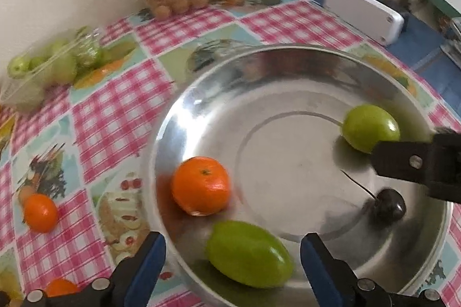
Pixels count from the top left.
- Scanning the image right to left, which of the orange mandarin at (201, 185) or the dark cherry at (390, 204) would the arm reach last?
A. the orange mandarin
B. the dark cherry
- A
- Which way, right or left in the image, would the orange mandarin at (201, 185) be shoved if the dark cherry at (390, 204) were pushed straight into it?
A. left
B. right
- A
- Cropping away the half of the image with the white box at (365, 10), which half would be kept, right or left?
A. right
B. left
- B
